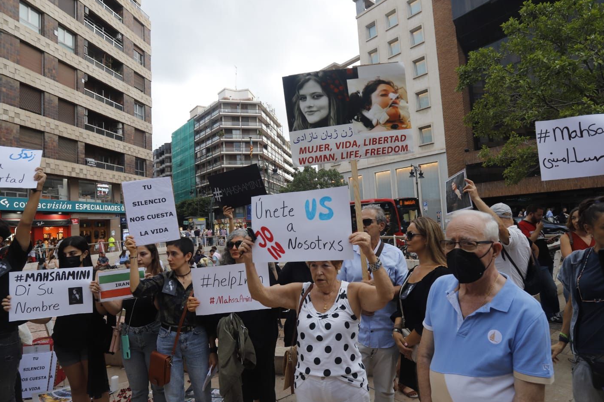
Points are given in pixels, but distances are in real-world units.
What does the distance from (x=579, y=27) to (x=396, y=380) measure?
409 inches

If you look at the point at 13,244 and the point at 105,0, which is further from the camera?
the point at 105,0

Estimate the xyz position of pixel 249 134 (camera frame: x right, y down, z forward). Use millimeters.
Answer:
(-10982, -14004, 68634)

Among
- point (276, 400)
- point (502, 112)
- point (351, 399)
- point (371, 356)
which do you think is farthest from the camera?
point (502, 112)

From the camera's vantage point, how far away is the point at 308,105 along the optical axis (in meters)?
2.97

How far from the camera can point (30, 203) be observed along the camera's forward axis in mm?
3250

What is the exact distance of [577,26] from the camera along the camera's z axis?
8.50 meters

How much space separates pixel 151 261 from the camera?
3.51m

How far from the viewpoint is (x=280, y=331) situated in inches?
280

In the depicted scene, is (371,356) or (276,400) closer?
(371,356)

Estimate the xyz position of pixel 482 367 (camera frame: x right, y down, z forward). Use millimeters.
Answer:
(820, 759, 1435)

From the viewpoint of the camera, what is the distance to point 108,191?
2827 centimetres

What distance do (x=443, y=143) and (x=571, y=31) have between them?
19534 mm

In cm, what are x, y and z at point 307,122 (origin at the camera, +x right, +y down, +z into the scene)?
(5, -71, 296)

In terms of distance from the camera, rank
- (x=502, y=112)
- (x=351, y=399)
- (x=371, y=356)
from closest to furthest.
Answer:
(x=351, y=399)
(x=371, y=356)
(x=502, y=112)

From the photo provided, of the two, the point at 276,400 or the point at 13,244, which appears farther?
the point at 276,400

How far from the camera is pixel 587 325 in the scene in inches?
82.7

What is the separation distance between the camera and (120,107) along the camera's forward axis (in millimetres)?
30172

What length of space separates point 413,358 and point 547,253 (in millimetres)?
4459

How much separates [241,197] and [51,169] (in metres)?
26.6

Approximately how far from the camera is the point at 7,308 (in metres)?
2.87

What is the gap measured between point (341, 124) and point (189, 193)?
72.4m

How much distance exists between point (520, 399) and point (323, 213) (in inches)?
58.2
